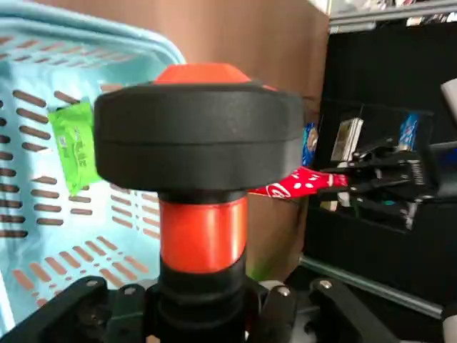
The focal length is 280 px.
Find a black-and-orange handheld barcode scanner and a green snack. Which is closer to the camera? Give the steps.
Black-and-orange handheld barcode scanner: pixel (201, 136), depth ≈ 7.2 cm
Green snack: pixel (72, 121), depth ≈ 37.9 cm
Depths: 7.2 < 37.9
Answer: black-and-orange handheld barcode scanner
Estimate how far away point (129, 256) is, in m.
0.41
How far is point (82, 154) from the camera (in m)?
0.39
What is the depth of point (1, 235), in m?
0.35
